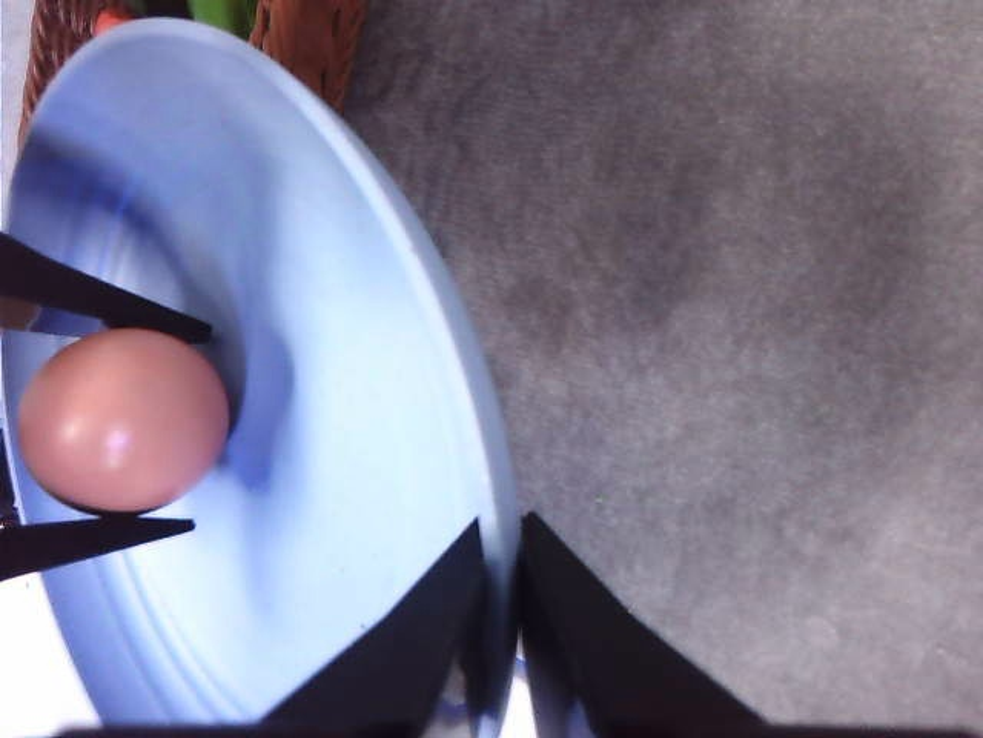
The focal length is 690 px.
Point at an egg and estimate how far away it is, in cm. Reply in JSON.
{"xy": [125, 411], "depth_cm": 15.6}
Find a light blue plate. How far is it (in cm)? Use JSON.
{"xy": [186, 176], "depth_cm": 17.4}
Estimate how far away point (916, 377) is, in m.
0.18
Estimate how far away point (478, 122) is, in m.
0.26
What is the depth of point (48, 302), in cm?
15.8
